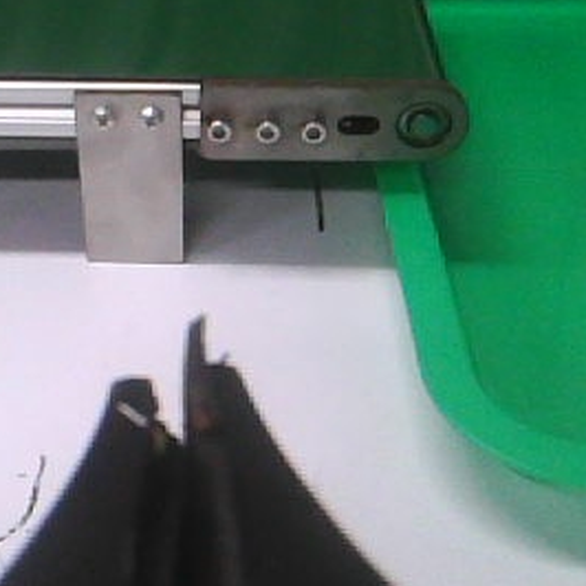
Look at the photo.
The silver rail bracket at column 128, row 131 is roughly 32 mm across.
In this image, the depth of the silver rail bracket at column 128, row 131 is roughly 336 mm.
